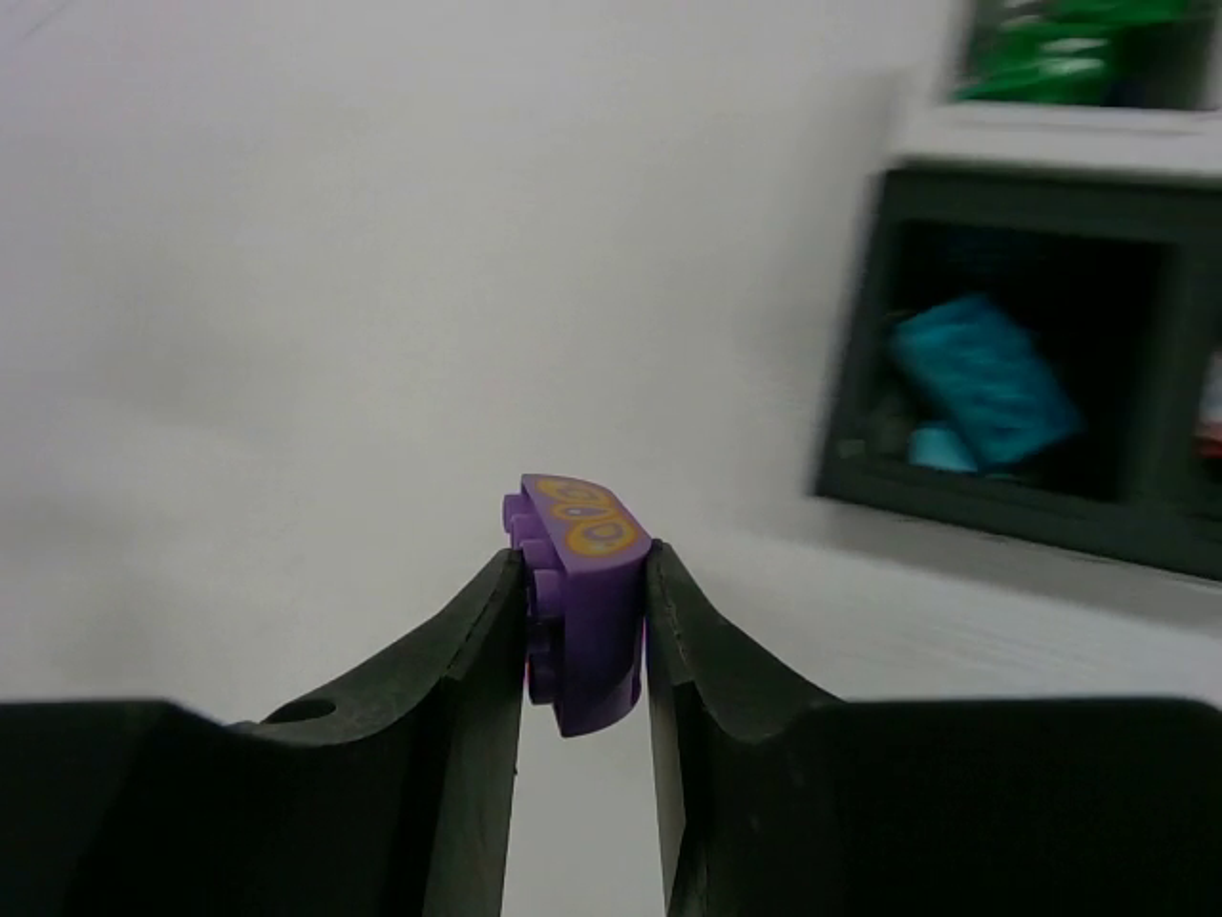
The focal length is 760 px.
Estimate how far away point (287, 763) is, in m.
0.04
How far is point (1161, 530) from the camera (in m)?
0.20
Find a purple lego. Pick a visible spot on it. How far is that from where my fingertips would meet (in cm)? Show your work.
Where the fingertips would meet: at (588, 561), depth ≈ 14.9 cm
Purple lego: at (583, 545), depth ≈ 13.7 cm
Forward = object depth - fingertip depth = 13.7 - 14.9 = -1.2 cm
Right of the fingertips ≈ -0.1 cm
Down from the fingertips ≈ -0.4 cm
Distance = √(forward² + right² + down²) = √((-1.2)² + (-0.1)² + (-0.4)²) = 1.3 cm
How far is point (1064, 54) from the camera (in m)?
0.25
